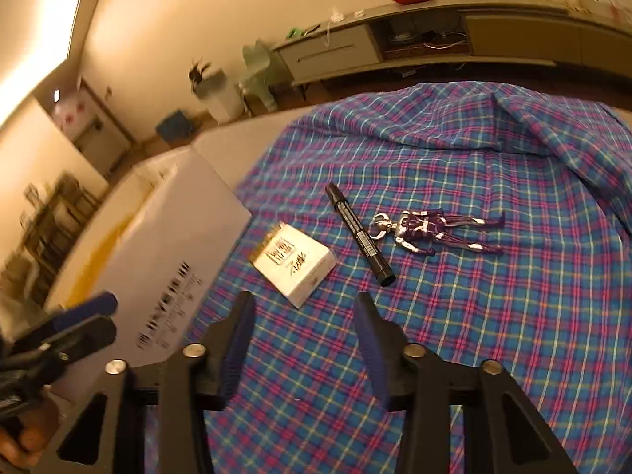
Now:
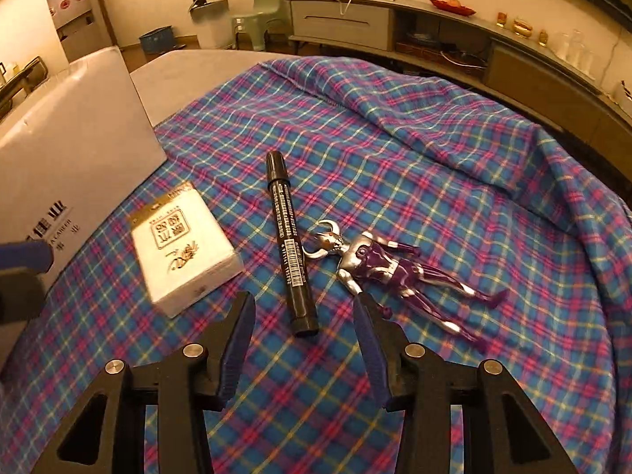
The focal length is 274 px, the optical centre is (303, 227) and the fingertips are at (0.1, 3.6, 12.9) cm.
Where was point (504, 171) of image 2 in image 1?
[483, 135]
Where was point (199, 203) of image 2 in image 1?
[294, 231]
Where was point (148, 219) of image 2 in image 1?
[263, 252]
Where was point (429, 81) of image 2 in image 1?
[416, 89]
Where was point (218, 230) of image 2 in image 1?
[314, 241]
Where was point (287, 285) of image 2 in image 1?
[367, 259]
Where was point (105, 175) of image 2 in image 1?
[212, 238]
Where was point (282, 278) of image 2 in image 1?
[363, 257]
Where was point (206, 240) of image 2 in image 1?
[308, 249]
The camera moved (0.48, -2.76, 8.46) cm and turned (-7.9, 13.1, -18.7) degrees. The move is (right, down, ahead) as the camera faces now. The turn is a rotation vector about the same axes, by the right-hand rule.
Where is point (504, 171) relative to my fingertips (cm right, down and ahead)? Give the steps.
Same point in image 1: (483, 135)
Lens distortion: too large to triangulate
Depth ≈ 15.5 cm
Right of the camera ≈ 14.5 cm
Down from the camera ≈ -4.1 cm
From the fingertips = (right, down, depth) - fingertips = (14.5, -4.1, 15.5) - (0.1, 3.6, 12.9) = (14.4, -7.7, 2.6) cm
Between the fingers? no
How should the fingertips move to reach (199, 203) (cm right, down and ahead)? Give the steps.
Same point in image 1: (294, 231)
Lens distortion: too large to triangulate
Depth ≈ 15.6 cm
Right of the camera ≈ -6.3 cm
Down from the camera ≈ -1.4 cm
From the fingertips = (right, down, depth) - fingertips = (-6.3, -1.4, 15.6) - (0.1, 3.6, 12.9) = (-6.4, -5.0, 2.7) cm
Between the fingers? no
